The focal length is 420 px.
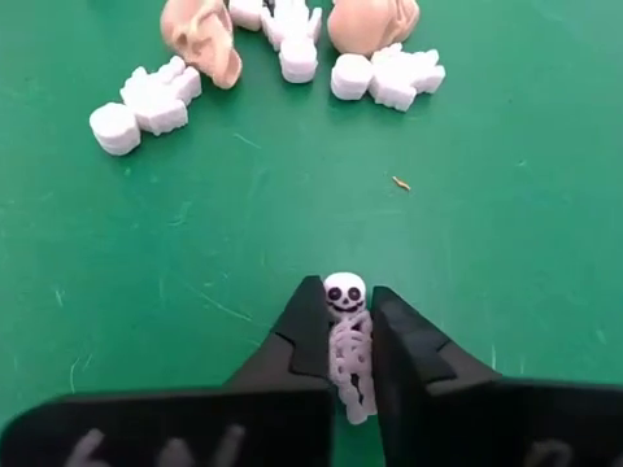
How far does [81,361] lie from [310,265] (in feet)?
0.186

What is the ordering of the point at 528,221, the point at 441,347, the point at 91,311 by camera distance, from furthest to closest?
the point at 528,221, the point at 91,311, the point at 441,347

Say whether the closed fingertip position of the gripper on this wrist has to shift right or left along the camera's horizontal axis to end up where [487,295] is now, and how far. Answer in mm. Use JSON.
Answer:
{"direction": "right", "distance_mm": 36}

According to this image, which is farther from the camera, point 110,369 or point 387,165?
point 387,165

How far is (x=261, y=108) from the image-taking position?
0.119m

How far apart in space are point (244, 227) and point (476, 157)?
0.069 meters

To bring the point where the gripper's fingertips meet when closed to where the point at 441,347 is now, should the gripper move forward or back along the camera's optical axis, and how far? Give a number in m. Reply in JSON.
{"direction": "back", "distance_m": 0.036}

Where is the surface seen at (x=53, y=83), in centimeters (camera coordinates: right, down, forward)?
(-7.1, -4.1, 11.3)

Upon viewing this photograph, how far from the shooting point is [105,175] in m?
0.107

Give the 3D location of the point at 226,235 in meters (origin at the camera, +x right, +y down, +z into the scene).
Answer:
(-0.021, 0.000, 0.105)

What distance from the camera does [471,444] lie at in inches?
1.96

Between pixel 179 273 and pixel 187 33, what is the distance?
0.201 feet

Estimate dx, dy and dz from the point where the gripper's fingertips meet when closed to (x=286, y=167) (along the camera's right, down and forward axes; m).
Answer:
(-0.016, -0.037, 0.004)

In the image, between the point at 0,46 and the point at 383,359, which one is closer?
the point at 383,359

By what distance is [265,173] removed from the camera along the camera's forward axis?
0.368ft

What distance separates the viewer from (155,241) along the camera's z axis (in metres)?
0.103

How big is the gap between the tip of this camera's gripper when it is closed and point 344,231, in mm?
20

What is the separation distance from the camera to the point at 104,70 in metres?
0.117

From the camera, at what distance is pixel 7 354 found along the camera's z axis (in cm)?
9.1

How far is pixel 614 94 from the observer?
13.4cm

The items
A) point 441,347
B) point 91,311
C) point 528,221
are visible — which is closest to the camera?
point 441,347

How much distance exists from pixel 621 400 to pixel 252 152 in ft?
0.315

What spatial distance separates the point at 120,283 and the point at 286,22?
84 millimetres

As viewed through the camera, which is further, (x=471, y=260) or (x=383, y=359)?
(x=471, y=260)

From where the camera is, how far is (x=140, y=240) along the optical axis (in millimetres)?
102

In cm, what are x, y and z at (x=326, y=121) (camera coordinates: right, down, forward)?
(0.4, -3.2, 12.0)
